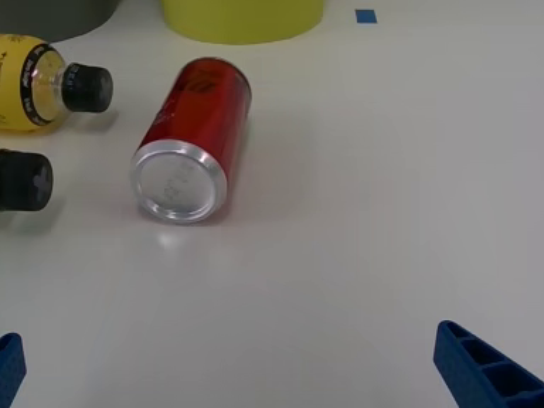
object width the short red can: 5.0 centimetres
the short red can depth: 27.6 centimetres
